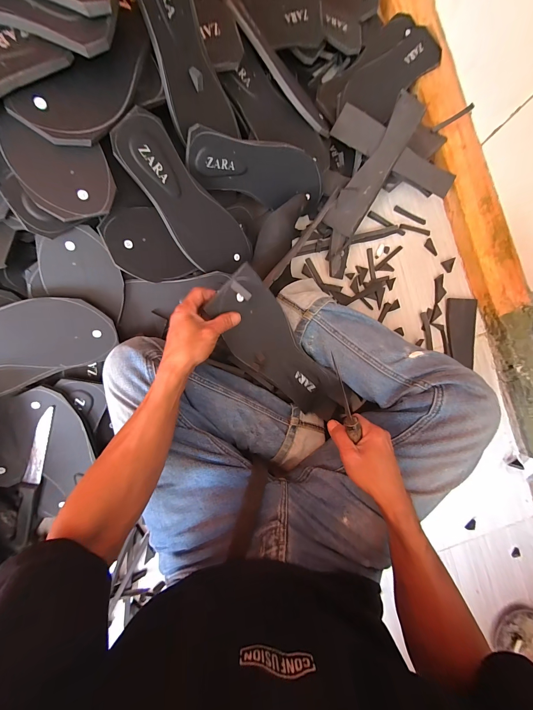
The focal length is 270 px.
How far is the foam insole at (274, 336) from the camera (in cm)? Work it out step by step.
Opposite edges: (229, 277), (339, 417)
Real span across the view ~ 28.8 cm
Span in the image = sqrt((339 - 229)**2 + (417 - 277)**2) = 178 px
Depth = focal length * real span / span in the image = 270 * 28.8 / 178 = 43.7 cm
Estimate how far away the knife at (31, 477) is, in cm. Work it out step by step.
Opposite edges: (44, 412), (19, 549)
Real span across the view ~ 22.3 cm
Span in the image = sqrt((44 - 19)**2 + (549 - 412)**2) = 139 px
Depth = focal length * real span / span in the image = 270 * 22.3 / 139 = 43.3 cm
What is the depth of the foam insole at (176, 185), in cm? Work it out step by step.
Opposite edges: (121, 119), (235, 270)
Real span across the view ~ 29.0 cm
Span in the image = sqrt((235 - 121)**2 + (270 - 119)**2) = 189 px
Depth = focal length * real span / span in the image = 270 * 29.0 / 189 = 41.4 cm
